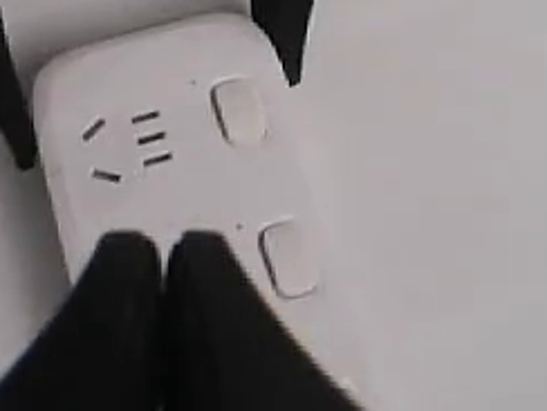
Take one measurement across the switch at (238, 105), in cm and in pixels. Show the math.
Physical size: about 1.8 cm
Opposite edges: (231, 82), (251, 144)
Size in the image = sqrt((251 - 231)^2 + (144 - 82)^2) = 65 px
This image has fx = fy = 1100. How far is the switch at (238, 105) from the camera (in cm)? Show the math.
Depth = focal length * physical size / size in the image = 1100 * 1.8 / 65 = 30.5 cm
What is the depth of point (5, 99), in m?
0.294
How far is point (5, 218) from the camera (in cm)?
32.0
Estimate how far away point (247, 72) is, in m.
0.309
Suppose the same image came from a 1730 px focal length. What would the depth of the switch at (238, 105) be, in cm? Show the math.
Depth = focal length * physical size / size in the image = 1730 * 1.8 / 65 = 47.9 cm
